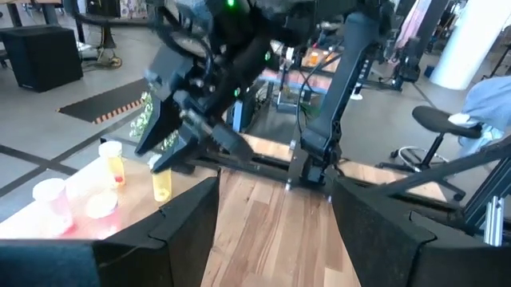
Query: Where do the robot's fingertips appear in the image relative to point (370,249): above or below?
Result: above
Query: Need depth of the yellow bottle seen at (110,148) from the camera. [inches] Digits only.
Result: 13.4
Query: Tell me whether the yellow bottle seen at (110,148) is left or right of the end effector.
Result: left
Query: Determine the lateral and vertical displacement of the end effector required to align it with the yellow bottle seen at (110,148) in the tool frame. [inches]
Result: 8.1 to the left; 2.5 down
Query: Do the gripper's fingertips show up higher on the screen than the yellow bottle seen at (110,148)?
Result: no
